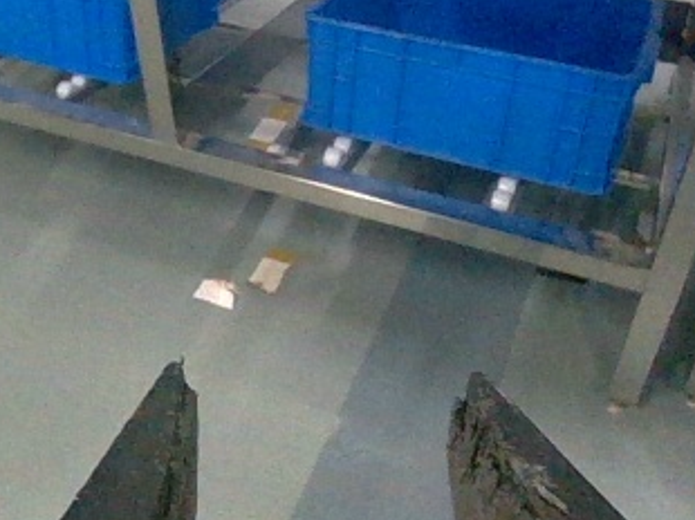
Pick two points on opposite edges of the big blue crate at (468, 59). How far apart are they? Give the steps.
Physical span ~ 41.0 cm
Endpoints: (308, 23), (632, 97)
Apparent span = sqrt((632 - 308)**2 + (97 - 23)**2) = 332 px
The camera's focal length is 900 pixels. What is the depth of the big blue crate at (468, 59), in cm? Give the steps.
Distance from the camera = focal length * physical span / apparent span = 900 * 41.0 / 332 = 111.1 cm
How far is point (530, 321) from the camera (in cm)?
132.3
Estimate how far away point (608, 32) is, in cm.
132.1
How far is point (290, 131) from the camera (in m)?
1.387
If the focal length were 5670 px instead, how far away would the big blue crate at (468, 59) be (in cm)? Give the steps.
Distance from the camera = focal length * physical span / apparent span = 5670 * 41.0 / 332 = 700.2 cm
